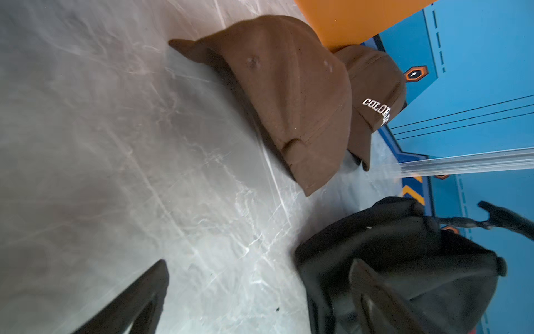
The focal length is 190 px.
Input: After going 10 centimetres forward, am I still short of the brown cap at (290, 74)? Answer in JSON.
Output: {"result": false}
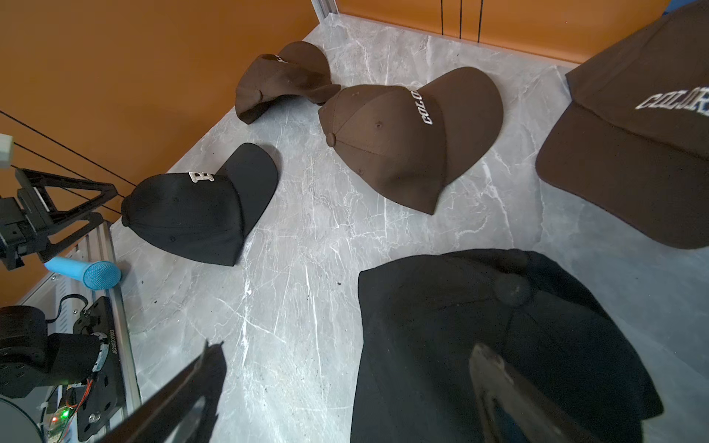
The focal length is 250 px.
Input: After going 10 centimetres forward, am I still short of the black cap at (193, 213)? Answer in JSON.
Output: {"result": true}
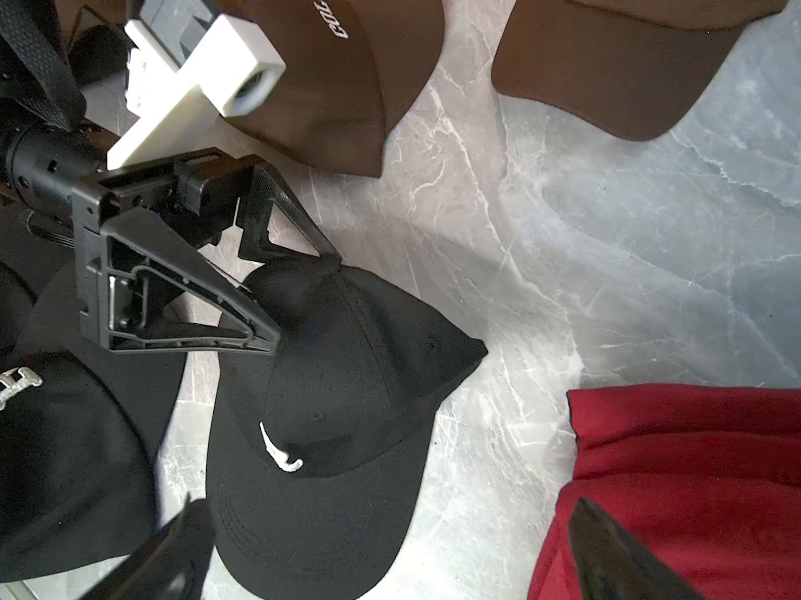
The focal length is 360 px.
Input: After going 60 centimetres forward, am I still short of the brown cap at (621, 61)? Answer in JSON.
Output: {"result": false}
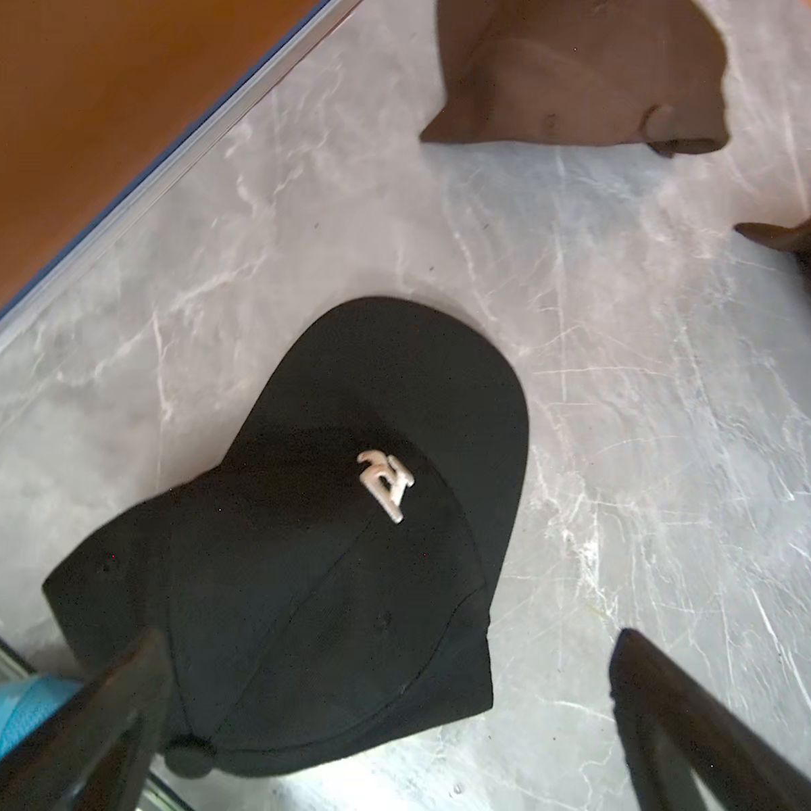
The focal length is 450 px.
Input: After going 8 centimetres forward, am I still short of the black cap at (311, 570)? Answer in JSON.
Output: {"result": false}
